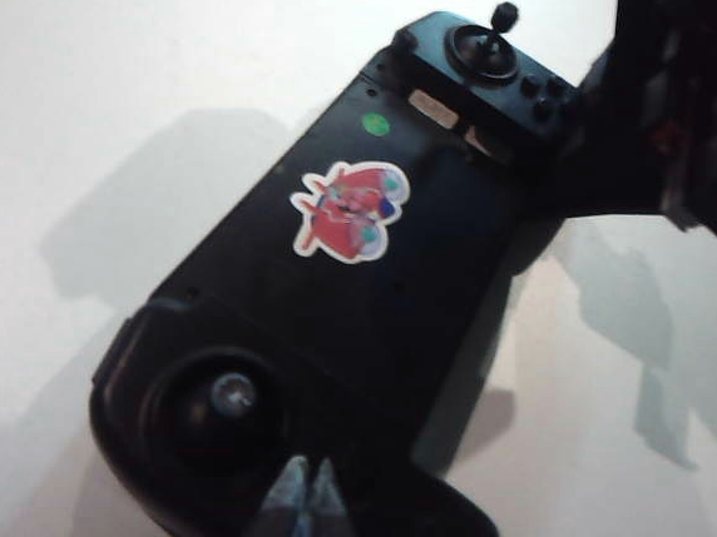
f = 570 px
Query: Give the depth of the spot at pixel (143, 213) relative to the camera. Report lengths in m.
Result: 0.186
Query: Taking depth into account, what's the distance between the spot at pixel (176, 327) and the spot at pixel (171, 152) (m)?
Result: 0.087
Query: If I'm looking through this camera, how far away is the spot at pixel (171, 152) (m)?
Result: 0.200
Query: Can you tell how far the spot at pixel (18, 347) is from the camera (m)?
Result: 0.156
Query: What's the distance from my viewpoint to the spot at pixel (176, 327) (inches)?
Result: 5.4
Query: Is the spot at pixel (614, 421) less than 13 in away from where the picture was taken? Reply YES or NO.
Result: YES
